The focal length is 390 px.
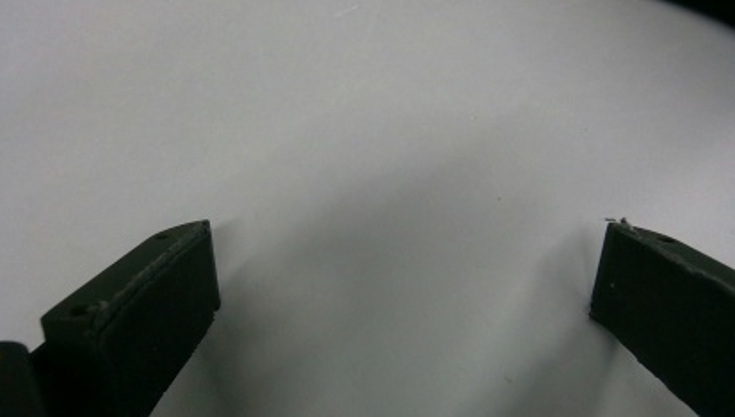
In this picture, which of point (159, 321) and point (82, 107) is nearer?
point (159, 321)

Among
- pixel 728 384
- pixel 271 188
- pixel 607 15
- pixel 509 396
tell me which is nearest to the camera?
pixel 728 384

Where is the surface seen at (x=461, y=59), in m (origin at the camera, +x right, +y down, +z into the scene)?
(0.035, -0.055, 0.143)

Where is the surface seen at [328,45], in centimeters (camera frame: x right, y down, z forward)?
(-1.5, -6.2, 14.7)

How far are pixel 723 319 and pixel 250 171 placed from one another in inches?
4.64

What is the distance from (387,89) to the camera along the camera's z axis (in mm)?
138

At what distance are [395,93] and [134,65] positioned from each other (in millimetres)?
99

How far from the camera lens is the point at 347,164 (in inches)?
4.93

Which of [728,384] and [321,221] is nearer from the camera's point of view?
[728,384]

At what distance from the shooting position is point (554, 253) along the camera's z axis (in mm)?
112

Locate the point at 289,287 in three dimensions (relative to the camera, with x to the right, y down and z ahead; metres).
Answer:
(-0.022, 0.022, 0.109)

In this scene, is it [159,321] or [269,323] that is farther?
[269,323]

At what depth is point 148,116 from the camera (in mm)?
135

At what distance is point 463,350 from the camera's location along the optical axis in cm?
10.1

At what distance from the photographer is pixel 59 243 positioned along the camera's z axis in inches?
4.54

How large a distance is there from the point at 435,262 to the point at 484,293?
0.02 metres

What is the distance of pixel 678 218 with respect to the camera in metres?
0.12

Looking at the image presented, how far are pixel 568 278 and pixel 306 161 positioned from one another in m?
0.09

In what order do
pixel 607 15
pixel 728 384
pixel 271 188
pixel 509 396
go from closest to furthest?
pixel 728 384
pixel 509 396
pixel 271 188
pixel 607 15

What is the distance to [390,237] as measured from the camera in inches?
4.51

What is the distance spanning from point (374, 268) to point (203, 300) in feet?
0.15

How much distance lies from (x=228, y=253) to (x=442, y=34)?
4.41 inches

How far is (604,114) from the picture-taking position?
132 mm
